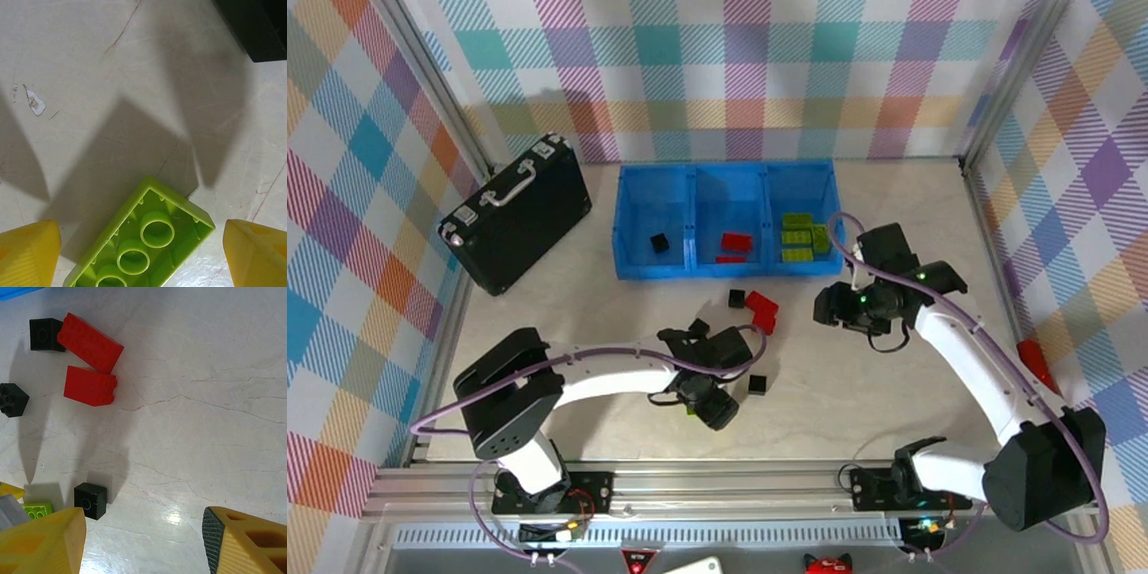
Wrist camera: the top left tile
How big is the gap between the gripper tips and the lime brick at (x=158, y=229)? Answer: I'd put it at 0.7 cm.
